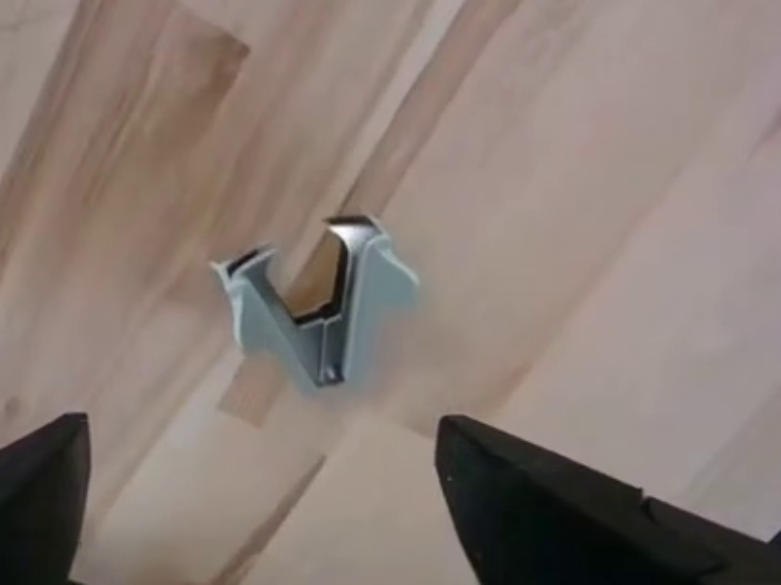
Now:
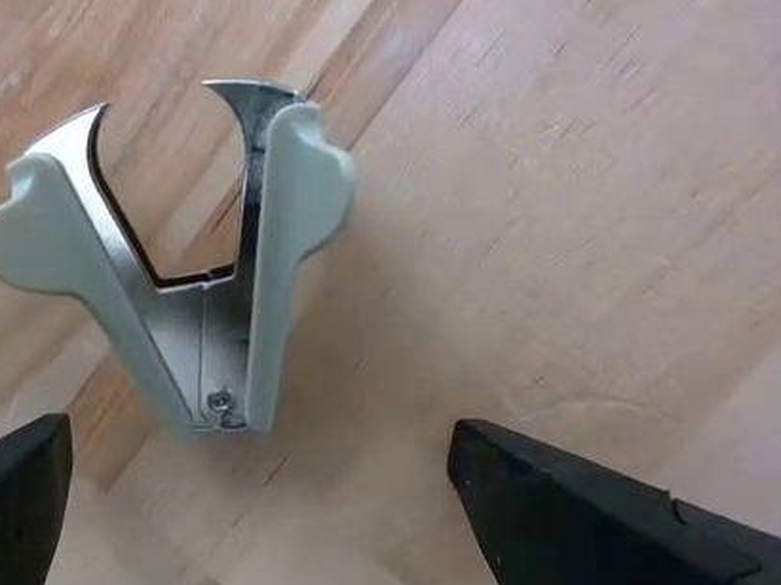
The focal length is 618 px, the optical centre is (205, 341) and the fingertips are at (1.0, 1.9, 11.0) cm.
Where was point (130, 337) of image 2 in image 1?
[286, 355]
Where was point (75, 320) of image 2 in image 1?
[226, 339]
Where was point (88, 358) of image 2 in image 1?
[238, 358]
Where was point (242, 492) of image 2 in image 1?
[334, 410]
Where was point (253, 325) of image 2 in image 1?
[350, 339]
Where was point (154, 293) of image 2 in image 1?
[297, 330]
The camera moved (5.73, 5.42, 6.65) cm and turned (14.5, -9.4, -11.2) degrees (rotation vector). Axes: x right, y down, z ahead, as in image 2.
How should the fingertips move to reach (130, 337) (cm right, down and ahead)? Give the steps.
Same point in image 1: (286, 355)
Lens distortion: small
Corrected for the turn = (286, 355) rotated by (-14.5, 9.4, 11.2) degrees = (377, 546)
Parallax in x = 377 - 130 = 247 px
Pixels from centre = 377 - 205 = 172 px
Depth = (focal length * move right - pixels from centre * move ahead) / parallax = (618 * 5.73 - 172 * 6.65) / 247 = (3541.14 - 1143.8) / 247 = 2397.34 / 247 = 9.7 cm
Right of the camera = (x - centre x) * depth / focal length = (130 - 205) * 9.7 / 618 = -1.2 cm
Down from the camera = (y - centre y) * depth / focal length = (337 - 341) * 9.7 / 618 = -0.1 cm
Offset = (right, down, depth) - fingertips = (-1.2, -0.1, 9.7) - (1.0, 1.9, 11.0) = (-2.2, -2.0, -1.3) cm
Would closing now pinch that exact spot? no
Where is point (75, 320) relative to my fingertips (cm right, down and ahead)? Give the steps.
Same point in image 1: (226, 339)
Lens distortion: small
Corrected for the turn = (226, 339) rotated by (-14.5, 9.4, 11.2) degrees = (315, 514)
Parallax in x = 315 - 75 = 240 px
Pixels from centre = 315 - 205 = 110 px
Depth = (focal length * move right - pixels from centre * move ahead) / parallax = (618 * 5.73 - 110 * 6.65) / 240 = (3541.14 - 731.5) / 240 = 2809.64 / 240 = 11.7 cm
Right of the camera = (x - centre x) * depth / focal length = (75 - 205) * 11.7 / 618 = -2.5 cm
Down from the camera = (y - centre y) * depth / focal length = (320 - 341) * 11.7 / 618 = -0.4 cm
Offset = (right, down, depth) - fingertips = (-2.5, -0.4, 11.7) - (1.0, 1.9, 11.0) = (-3.5, -2.3, 0.7) cm
Would closing now pinch that exact spot? no
